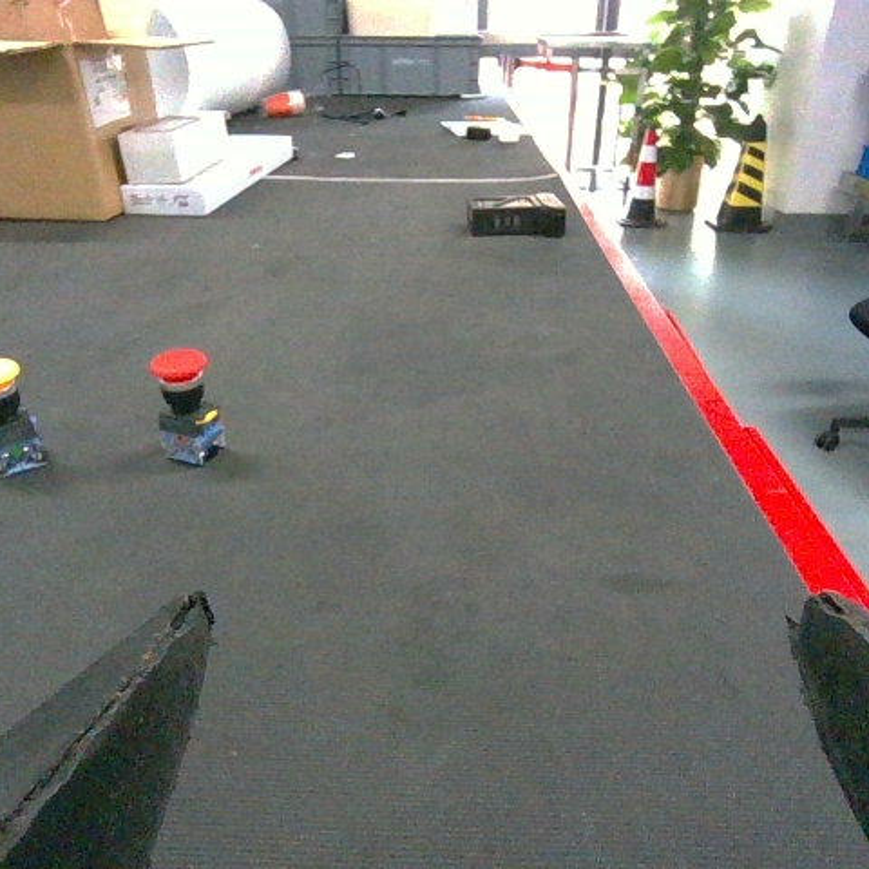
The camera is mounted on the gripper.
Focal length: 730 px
> The red strip at 824,569, left of the hand or right of it?
right
> By how much should the gripper move forward to bring its tips level with the red strip at 824,569? Give it in cm. Digits only.
27.6
